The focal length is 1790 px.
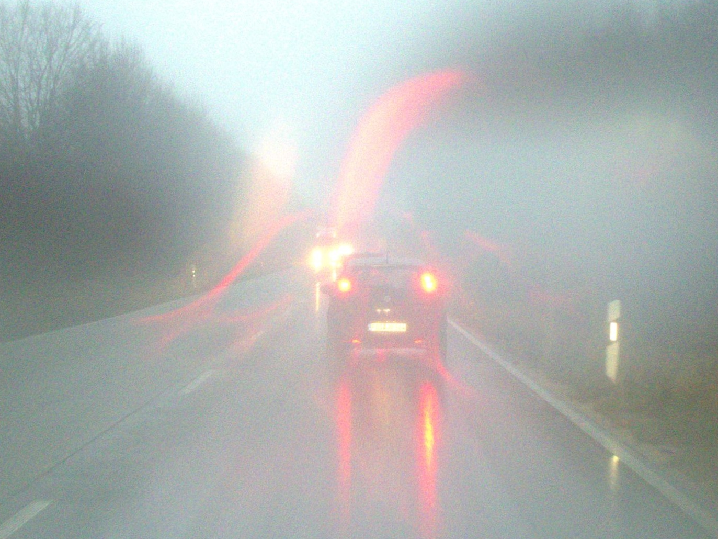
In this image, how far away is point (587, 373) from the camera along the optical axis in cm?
1894

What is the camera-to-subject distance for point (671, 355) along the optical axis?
18800 mm

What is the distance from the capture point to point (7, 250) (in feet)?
161

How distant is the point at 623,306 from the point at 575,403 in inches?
45.9

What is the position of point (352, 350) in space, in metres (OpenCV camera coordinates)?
(-0.08, 1.07, 23.88)

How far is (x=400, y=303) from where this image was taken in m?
23.8

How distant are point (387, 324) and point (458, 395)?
1339mm

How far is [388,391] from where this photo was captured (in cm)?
2378

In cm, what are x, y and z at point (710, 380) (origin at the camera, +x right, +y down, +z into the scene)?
(370, 116, 1883)

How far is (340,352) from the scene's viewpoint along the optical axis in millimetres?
23743

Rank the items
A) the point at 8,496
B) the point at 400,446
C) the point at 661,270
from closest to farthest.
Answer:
the point at 8,496, the point at 661,270, the point at 400,446

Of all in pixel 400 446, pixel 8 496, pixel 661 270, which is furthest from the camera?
pixel 400 446

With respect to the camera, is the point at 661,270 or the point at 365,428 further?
the point at 365,428

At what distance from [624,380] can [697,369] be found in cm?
78

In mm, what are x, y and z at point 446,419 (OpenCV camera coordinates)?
(1165, 1986, 23828)

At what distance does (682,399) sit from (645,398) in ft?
1.27

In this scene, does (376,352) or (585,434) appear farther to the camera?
(376,352)

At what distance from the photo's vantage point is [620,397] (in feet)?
61.8

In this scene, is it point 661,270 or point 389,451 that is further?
point 389,451

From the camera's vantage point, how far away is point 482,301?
23807 millimetres

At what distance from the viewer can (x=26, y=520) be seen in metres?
10.1

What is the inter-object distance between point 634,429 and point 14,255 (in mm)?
36049

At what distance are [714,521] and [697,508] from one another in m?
0.54
